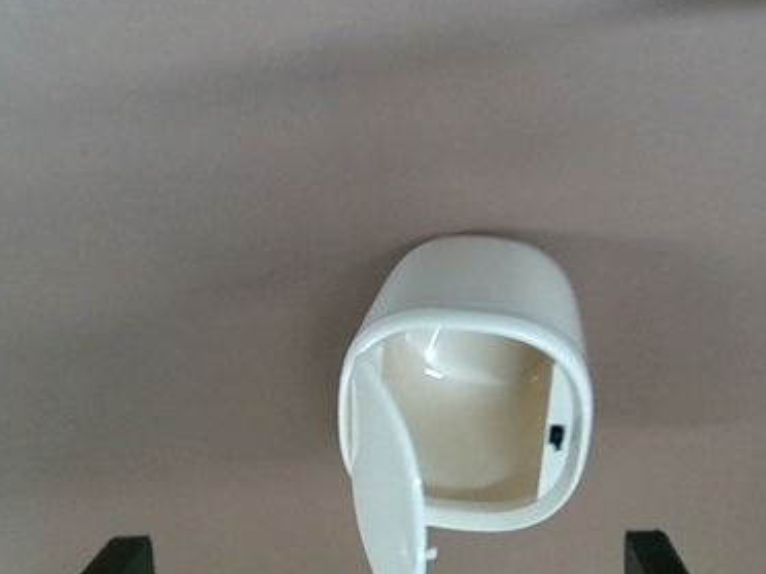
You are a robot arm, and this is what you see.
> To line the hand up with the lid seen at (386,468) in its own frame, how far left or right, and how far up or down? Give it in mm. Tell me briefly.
Move 25 mm left and 97 mm down.
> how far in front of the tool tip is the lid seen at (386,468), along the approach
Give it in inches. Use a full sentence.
Along the gripper's pointing direction, the lid seen at (386,468) lies ahead of the fingertips by 10.3 in.
